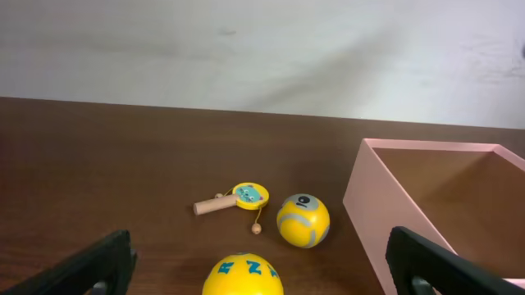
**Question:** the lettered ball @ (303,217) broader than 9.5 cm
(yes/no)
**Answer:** no

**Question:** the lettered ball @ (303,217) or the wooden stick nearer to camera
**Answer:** the lettered ball

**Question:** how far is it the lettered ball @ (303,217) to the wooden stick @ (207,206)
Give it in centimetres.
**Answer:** 12.2 cm

